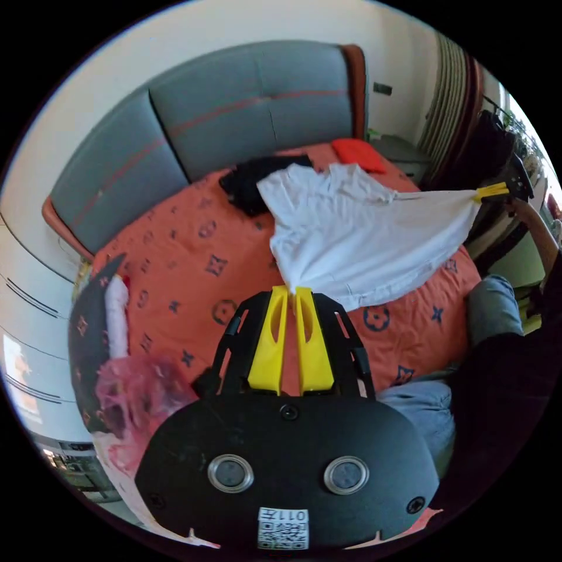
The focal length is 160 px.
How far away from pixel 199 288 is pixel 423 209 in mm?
900

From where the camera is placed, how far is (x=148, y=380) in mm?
289

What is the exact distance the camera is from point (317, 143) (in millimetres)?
735

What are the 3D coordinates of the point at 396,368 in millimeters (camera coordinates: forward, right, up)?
(336, 291, -213)

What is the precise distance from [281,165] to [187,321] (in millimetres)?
687

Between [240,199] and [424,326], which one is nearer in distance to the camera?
[424,326]

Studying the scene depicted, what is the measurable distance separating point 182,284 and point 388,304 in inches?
25.28

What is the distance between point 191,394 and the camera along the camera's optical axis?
1.178ft

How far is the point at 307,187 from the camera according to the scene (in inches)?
20.55

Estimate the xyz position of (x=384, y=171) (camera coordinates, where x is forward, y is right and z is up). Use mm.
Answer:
(582, 483, 546)

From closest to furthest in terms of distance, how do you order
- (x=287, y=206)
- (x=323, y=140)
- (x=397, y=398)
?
(x=397, y=398) → (x=287, y=206) → (x=323, y=140)

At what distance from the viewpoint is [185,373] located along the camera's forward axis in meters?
0.40

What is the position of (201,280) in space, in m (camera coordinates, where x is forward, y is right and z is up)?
(0.501, -0.269, 0.020)

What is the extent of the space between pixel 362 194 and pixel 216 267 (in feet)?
1.96

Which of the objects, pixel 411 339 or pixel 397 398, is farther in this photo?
pixel 411 339

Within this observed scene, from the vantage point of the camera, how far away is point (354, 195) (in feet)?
1.75

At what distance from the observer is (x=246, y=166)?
1.941 feet

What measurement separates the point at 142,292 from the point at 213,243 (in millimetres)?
384

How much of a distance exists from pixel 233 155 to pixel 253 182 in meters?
0.36

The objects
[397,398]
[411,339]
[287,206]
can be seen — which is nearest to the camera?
[397,398]

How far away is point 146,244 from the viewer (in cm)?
63.5

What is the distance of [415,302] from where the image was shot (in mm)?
379

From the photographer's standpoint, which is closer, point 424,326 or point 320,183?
point 424,326
